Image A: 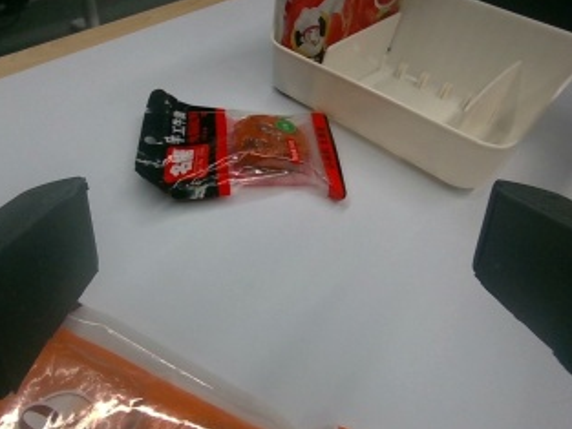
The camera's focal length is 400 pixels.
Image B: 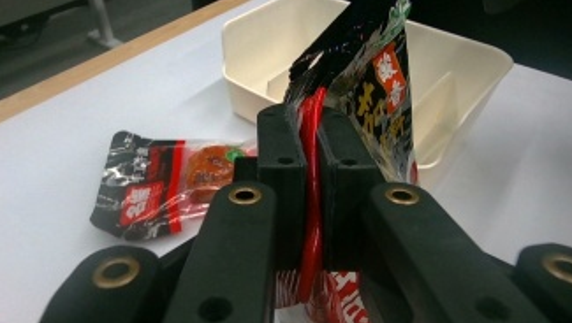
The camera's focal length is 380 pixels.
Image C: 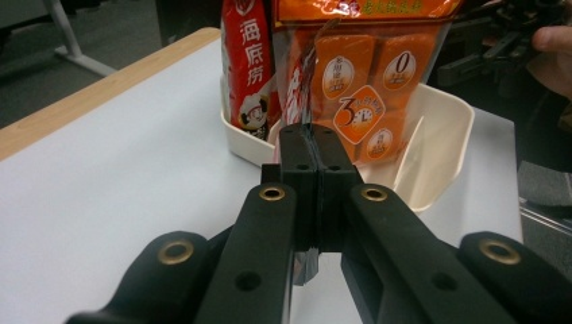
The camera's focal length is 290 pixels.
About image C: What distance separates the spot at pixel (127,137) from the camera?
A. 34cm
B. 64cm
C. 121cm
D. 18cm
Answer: A
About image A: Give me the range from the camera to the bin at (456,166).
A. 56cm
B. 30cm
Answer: B
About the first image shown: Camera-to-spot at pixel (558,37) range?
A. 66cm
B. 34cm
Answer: B
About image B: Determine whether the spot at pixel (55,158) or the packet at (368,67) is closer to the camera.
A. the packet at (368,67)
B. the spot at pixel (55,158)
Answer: A
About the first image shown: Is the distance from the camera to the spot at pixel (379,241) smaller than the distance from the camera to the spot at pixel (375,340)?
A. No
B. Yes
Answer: A
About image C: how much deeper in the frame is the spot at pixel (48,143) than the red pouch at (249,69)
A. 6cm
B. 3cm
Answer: A
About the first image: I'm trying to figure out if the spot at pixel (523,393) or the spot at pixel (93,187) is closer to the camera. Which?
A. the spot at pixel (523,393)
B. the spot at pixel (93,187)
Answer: A
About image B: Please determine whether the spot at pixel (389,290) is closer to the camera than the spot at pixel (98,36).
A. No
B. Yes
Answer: B
